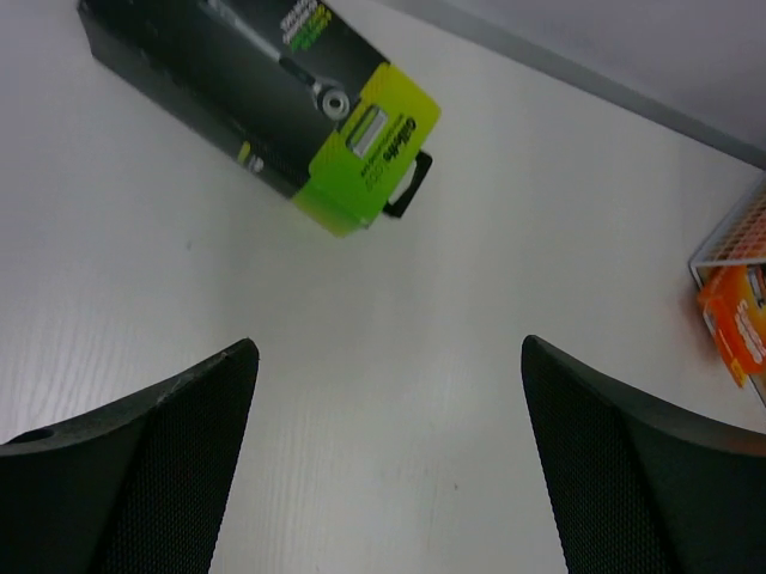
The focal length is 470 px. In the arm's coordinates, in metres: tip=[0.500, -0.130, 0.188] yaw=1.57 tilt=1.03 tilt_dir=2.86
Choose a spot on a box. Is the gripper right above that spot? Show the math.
Box: pixel (272, 78)
Going straight down, the gripper lands at: (276, 338)
Gap right in the image ≈ -0.017 m
Gap up in the image ≈ 0.145 m
Image right, in the arm's axes = (cos(yaw), sin(yaw)) = (cos(1.57), sin(1.57)) = (0.001, 1.000)
Image up, in the arm's axes = (-sin(yaw), cos(yaw)) = (-1.000, 0.001)
Move = gap right × image right + gap up × image up = -0.017 × (0.001, 1.000) + 0.145 × (-1.000, 0.001) = (-0.145, -0.017) m
Goal = tip + move = (0.500, -0.130) + (-0.145, -0.017) = (0.355, -0.147) m
Distance to move = √((-0.145)² + (-0.017)²) = 0.146 m
Lined up (within 0.02 m)? 0.146 ≥ 0.02, so no
